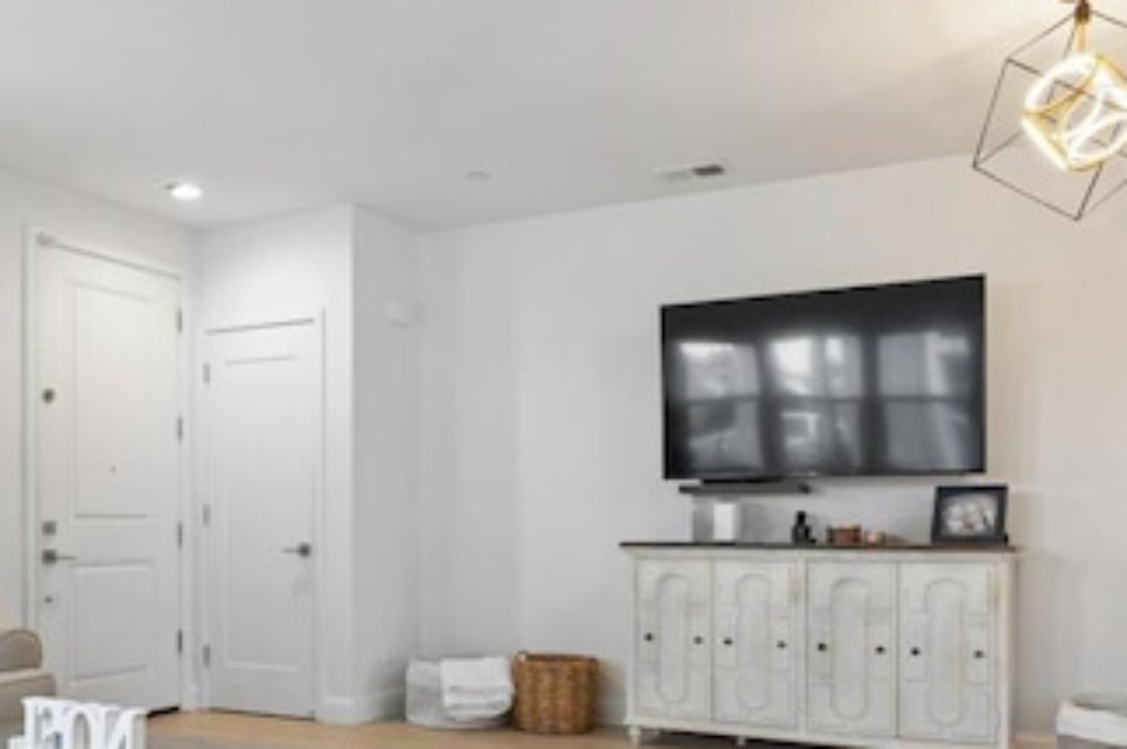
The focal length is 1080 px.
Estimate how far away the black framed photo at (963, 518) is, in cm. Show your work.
Opposite edges: (931, 514), (1007, 514)
Physical size ≈ 31.5 cm
Size in the image = 1007 - 931 = 76 px
Distance = focal length · physical size / size in the image = 1080 · 31.5 / 76 = 447.6 cm
